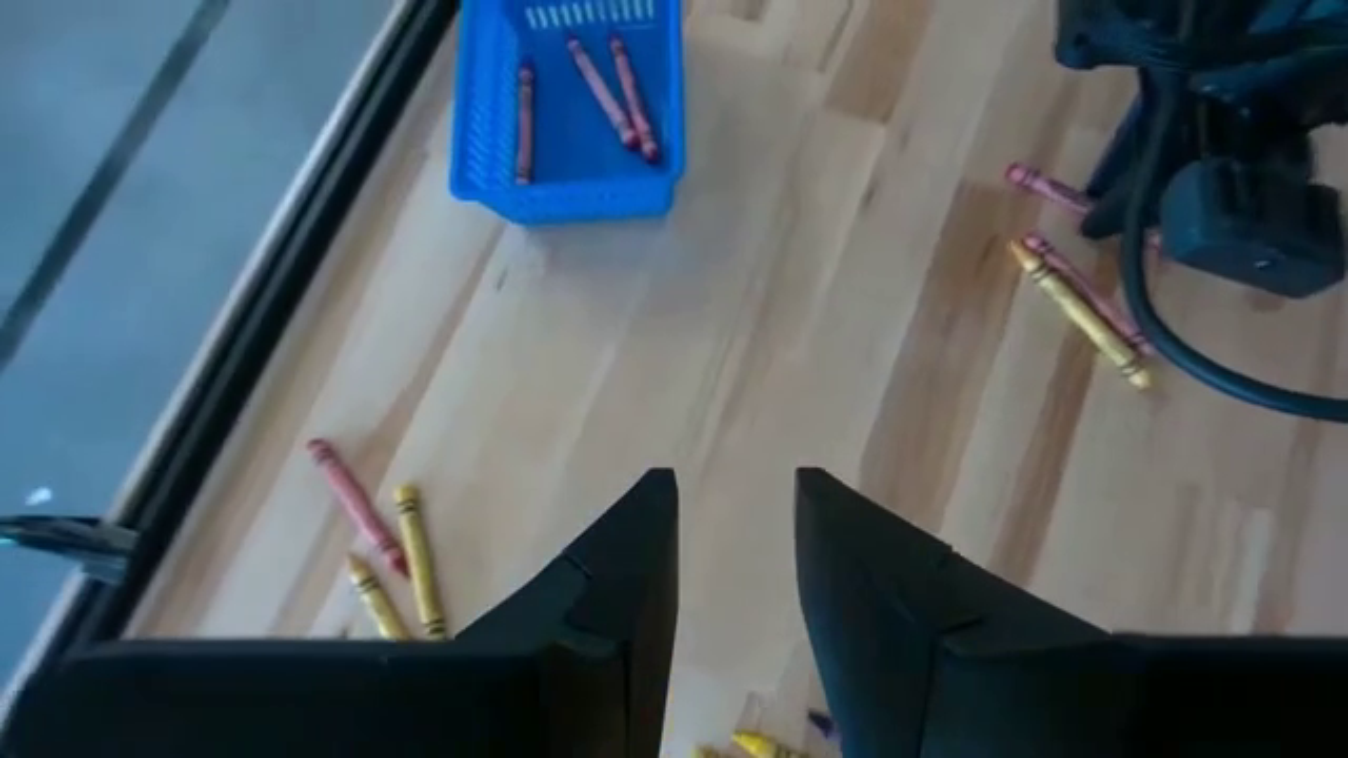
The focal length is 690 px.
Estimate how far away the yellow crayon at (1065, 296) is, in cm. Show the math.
Real size ≈ 9.2 cm
Opposite edges: (1013, 242), (1149, 384)
Size in the image = √((1149 − 1013)² + (384 − 242)²) = 197 px
Distance from the camera = focal length × real size ÷ size in the image = 690 × 9.2 ÷ 197 = 32.2 cm
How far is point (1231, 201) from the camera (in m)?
0.221
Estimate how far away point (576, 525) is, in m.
0.337
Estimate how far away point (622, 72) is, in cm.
38.8
